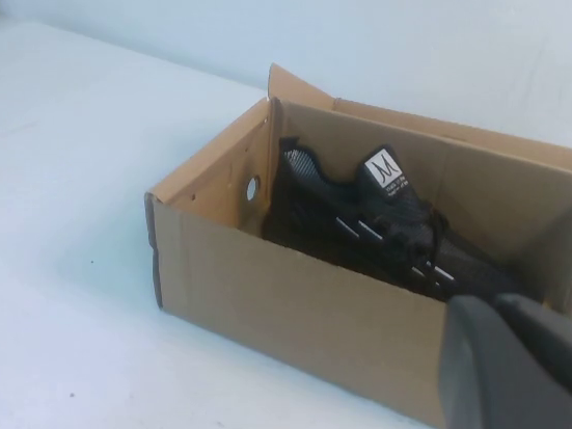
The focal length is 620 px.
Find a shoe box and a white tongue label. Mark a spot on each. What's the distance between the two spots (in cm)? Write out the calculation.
Shoe box: at (513, 194), depth: about 55.0 cm
White tongue label: at (388, 175), depth: about 55.7 cm
Difference in the image plane: about 10.8 cm
Depth difference = 55.7 - 55.0 = 0.7 cm
Total distance = sqrt(difference in the image plane^2 + depth difference^2) = sqrt(10.8^2 + 0.7^2) = 10.8 cm
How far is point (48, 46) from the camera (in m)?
1.066
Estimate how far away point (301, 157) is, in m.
0.589
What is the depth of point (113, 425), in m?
0.467
